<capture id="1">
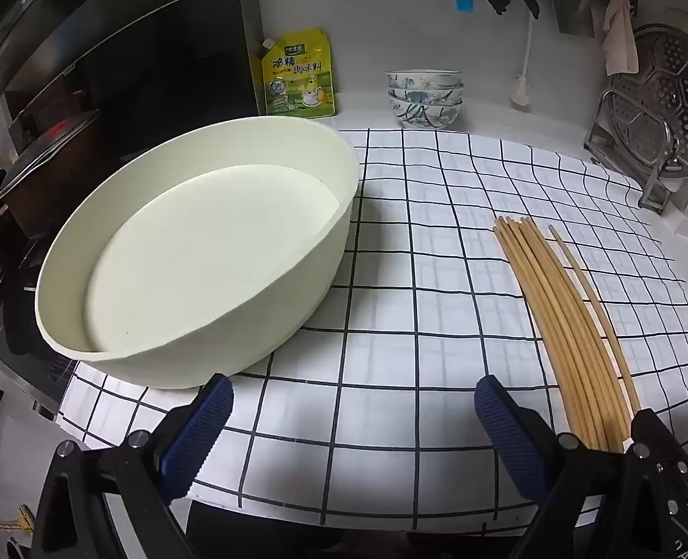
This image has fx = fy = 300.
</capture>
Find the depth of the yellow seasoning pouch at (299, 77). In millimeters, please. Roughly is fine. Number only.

443

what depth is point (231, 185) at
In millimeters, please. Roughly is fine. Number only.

295

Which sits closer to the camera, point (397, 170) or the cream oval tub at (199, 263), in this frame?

cream oval tub at (199, 263)

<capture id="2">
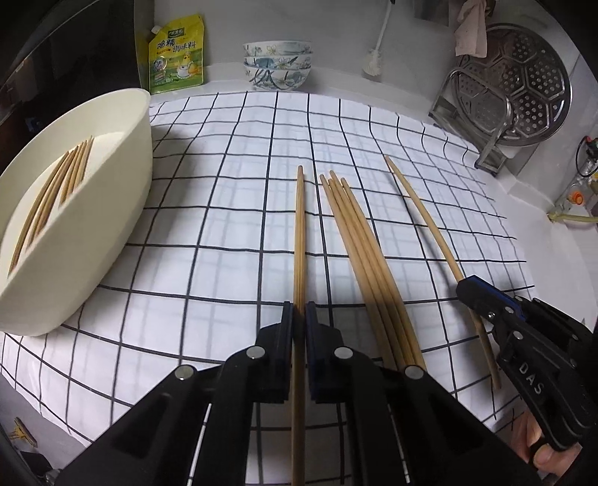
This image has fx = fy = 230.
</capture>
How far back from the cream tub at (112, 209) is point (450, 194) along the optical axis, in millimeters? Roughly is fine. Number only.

137

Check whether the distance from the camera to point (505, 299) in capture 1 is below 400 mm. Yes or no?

yes

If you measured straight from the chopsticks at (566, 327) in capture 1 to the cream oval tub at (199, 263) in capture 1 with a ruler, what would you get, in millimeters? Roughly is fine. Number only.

294

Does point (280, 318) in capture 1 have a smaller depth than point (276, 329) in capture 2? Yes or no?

no

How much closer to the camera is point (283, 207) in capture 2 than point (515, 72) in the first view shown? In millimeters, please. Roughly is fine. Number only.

203

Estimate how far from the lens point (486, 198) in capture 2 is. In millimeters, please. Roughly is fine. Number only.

263

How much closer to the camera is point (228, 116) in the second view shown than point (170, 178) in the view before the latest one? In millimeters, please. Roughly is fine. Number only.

41

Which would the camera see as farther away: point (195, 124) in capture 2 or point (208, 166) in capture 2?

point (195, 124) in capture 2

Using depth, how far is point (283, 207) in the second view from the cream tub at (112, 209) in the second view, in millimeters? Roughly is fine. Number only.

132

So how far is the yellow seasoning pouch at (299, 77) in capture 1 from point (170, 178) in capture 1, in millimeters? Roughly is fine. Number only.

304

